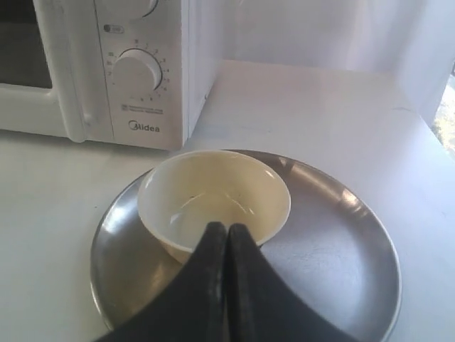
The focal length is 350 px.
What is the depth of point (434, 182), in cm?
42.5
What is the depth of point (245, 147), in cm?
46.9
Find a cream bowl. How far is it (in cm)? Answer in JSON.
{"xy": [213, 199], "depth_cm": 34.8}
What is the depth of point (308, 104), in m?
0.587
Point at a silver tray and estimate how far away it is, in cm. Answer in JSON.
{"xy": [333, 249], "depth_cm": 32.1}
